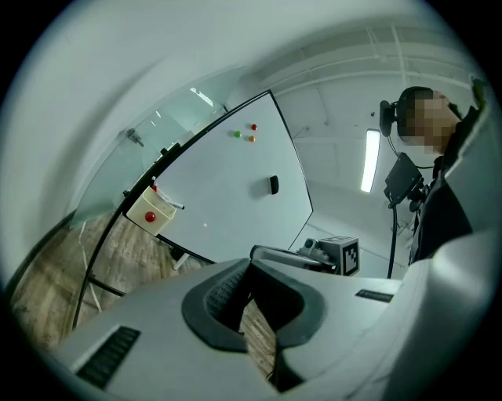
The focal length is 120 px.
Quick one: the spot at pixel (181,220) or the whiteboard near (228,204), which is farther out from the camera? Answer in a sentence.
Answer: Of the whiteboard near (228,204) and the spot at pixel (181,220), the one farther from the camera is the whiteboard near (228,204).
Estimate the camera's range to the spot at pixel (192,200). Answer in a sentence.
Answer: Relative to the camera, the spot at pixel (192,200) sits at a depth of 0.444 m.
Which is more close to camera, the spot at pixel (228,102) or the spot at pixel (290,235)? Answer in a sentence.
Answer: Between the spot at pixel (228,102) and the spot at pixel (290,235), the one closer to the camera is the spot at pixel (290,235).
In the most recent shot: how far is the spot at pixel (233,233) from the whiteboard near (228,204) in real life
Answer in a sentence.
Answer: Taking depth into account, the whiteboard near (228,204) and the spot at pixel (233,233) are 0.169 m apart.
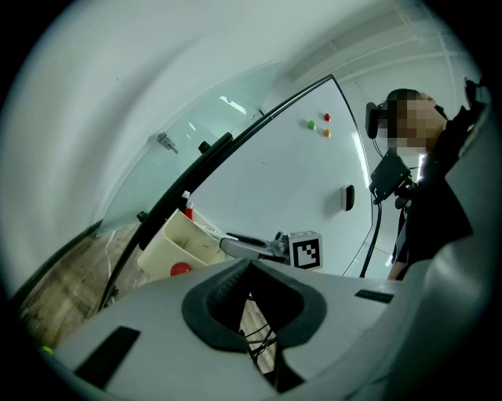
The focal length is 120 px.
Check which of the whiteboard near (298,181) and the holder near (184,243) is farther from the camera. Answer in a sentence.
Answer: From the camera's viewpoint, the farther of the whiteboard near (298,181) and the holder near (184,243) is the whiteboard.
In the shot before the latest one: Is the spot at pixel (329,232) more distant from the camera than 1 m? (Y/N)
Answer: Y.
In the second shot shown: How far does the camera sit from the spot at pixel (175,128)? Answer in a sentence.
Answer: The distance from the camera to the spot at pixel (175,128) comes out to 0.696 m.
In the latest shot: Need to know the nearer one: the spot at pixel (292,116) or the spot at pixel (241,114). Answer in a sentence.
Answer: Between the spot at pixel (292,116) and the spot at pixel (241,114), the one that comes first in depth is the spot at pixel (292,116).
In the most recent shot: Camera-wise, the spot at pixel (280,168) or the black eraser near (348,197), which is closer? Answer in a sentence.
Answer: Between the spot at pixel (280,168) and the black eraser near (348,197), the one that comes first in depth is the spot at pixel (280,168).
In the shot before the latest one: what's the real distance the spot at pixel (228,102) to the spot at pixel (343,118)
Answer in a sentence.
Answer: The vector from the spot at pixel (228,102) to the spot at pixel (343,118) has a length of 2.058 m.
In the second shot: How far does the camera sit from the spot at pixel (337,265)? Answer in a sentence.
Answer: From the lens, the spot at pixel (337,265) is about 0.572 m away.
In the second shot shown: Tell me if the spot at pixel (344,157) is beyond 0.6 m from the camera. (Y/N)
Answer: N.
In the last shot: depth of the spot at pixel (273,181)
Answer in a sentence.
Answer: The spot at pixel (273,181) is at a depth of 0.292 m.
